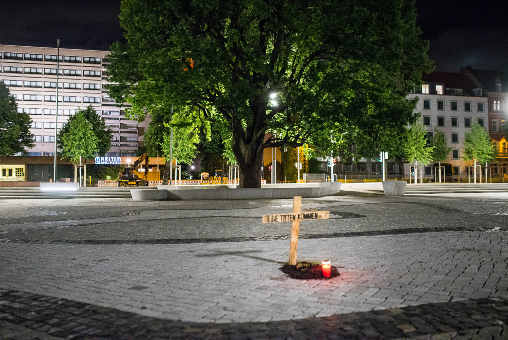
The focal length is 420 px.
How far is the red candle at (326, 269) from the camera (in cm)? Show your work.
Edges: (325, 260), (327, 278)
True size ≈ 24.8 cm
Apparent size = √((327 − 325)² + (278 − 260)²) = 18 px
Depth = focal length × true size / apparent size = 420 × 24.8 / 18 = 578.7 cm
